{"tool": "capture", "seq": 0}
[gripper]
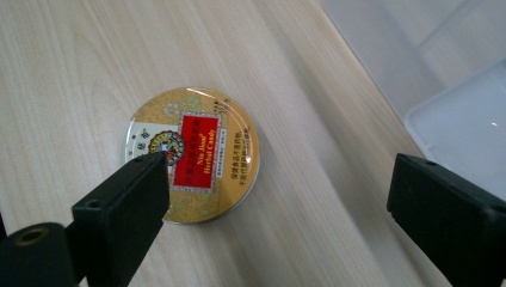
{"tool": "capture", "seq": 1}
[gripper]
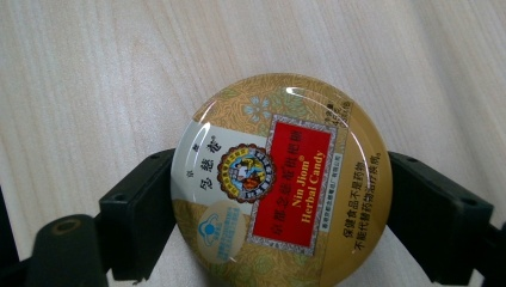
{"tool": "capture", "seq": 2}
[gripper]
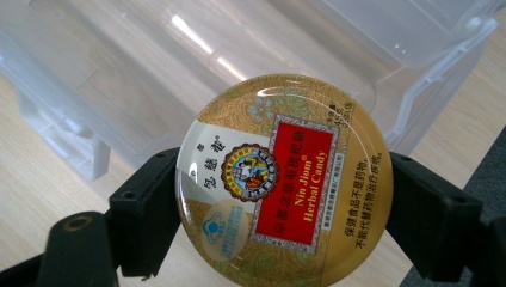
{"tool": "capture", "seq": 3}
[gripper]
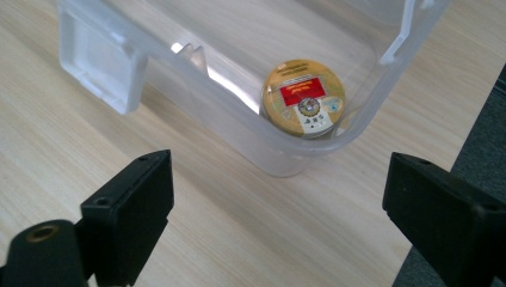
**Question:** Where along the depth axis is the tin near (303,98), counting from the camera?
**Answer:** ~0.210 m.

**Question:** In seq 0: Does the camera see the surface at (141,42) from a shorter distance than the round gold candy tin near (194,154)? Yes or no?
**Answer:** No.

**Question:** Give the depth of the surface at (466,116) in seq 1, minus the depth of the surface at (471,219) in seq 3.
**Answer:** 0.048 m.

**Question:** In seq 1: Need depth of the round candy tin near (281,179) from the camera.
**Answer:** ~0.081 m.

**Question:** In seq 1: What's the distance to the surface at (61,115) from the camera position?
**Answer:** ~0.107 m.

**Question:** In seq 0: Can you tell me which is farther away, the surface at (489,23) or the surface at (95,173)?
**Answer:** The surface at (489,23).

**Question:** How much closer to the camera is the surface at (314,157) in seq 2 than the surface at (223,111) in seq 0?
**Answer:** 0.056 m.

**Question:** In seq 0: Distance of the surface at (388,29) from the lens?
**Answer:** ~0.186 m.

